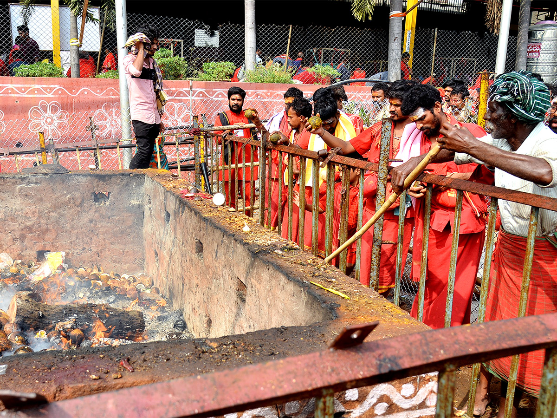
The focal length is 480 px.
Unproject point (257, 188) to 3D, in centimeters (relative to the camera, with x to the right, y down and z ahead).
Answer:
(-27, -26, 617)

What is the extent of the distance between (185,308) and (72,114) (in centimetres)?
549

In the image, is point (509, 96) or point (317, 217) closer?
point (509, 96)

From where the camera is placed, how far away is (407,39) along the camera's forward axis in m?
13.1

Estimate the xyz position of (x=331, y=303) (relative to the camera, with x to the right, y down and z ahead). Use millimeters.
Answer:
(245, 437, 2225)

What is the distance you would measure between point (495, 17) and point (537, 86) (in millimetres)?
12286

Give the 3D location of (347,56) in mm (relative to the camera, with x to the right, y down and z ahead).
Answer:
(2094, -4602, 14453)

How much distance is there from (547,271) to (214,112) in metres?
7.62

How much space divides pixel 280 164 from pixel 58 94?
6.38m

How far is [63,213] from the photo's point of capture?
5.80m

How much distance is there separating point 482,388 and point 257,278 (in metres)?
1.48

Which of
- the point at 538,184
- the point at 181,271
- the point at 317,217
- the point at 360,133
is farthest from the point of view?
the point at 181,271

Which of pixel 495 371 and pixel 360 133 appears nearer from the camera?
pixel 495 371

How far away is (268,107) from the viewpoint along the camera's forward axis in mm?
9391

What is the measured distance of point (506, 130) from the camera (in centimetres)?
241

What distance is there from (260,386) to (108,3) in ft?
42.0

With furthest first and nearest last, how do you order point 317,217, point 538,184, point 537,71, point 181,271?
point 537,71 → point 181,271 → point 317,217 → point 538,184

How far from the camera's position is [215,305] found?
379 cm

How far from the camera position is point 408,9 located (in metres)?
10.1

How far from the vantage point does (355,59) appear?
1466 centimetres

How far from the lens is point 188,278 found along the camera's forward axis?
448 centimetres

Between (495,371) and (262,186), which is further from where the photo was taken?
(262,186)

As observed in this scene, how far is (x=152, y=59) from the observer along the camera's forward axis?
19.5ft
